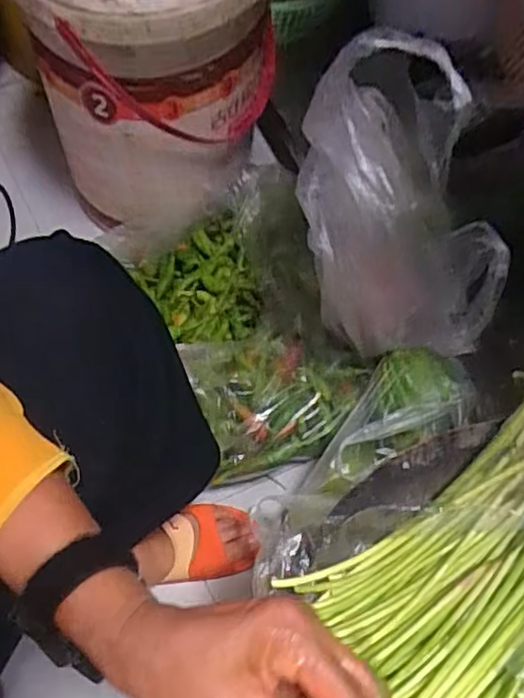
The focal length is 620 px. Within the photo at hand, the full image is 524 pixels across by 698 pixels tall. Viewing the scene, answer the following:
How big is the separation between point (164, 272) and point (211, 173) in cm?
13.6

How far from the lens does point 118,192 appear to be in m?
0.968

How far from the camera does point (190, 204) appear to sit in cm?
98.0

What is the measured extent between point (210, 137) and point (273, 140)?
21.0 cm

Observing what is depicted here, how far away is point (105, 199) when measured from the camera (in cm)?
99.7

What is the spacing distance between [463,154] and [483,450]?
414 millimetres

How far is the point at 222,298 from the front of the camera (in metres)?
0.853

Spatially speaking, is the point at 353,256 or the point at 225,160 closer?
the point at 353,256

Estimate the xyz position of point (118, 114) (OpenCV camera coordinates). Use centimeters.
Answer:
(-17.7, -24.7, 84.8)

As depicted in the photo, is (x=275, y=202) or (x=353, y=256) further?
(x=275, y=202)

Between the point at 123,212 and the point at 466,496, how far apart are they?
2.294ft

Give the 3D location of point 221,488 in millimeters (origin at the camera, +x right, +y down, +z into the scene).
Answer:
(-57, 195, 819)

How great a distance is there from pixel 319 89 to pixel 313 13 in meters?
0.466

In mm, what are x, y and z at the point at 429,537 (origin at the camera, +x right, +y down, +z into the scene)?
(128, 149, 470)

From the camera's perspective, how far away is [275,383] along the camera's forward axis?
76.4 cm

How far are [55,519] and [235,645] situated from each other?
11.4 centimetres

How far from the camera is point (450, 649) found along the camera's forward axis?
1.346ft

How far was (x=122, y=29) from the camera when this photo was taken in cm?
75.0

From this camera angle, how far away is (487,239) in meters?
0.668

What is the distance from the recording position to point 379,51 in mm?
642
